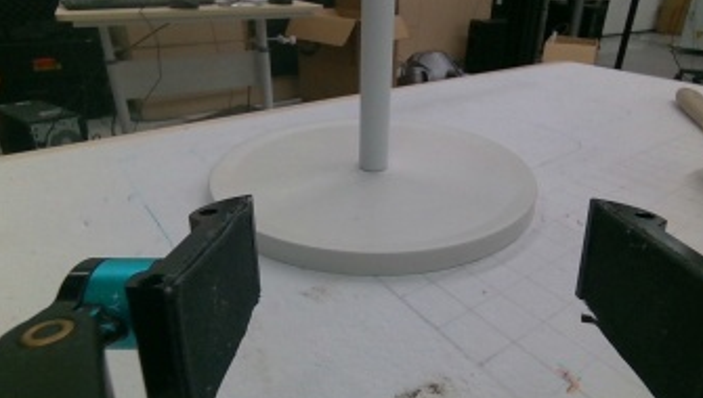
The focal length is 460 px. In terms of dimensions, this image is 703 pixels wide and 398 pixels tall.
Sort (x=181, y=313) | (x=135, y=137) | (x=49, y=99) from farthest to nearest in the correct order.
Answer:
1. (x=49, y=99)
2. (x=135, y=137)
3. (x=181, y=313)

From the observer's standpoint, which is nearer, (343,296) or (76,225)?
(343,296)

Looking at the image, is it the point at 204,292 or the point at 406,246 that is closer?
the point at 204,292

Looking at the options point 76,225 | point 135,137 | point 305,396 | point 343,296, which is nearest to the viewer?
point 305,396

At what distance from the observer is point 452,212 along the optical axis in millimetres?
251

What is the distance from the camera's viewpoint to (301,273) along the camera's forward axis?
0.221 meters

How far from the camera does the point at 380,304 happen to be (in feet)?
0.658

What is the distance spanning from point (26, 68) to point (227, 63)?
3.993 feet

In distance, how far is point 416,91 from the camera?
52.7cm

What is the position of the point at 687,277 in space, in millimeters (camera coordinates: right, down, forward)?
(53, 12, 68)

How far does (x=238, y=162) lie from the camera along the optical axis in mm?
315

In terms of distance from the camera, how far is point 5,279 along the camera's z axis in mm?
221

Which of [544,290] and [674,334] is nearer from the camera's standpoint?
[674,334]

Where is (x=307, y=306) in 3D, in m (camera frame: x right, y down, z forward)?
(-0.019, 0.047, 0.200)

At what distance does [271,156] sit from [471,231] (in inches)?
6.14

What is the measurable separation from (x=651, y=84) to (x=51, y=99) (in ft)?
9.073

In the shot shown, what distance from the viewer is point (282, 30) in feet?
8.144

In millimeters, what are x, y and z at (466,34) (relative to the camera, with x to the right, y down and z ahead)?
(880, -1253, 3430)

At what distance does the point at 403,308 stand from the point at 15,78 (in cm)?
290.2

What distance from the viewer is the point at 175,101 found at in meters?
2.420

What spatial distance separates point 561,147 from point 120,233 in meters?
0.325

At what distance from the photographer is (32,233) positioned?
0.258 m

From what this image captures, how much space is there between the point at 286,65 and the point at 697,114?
2.517m
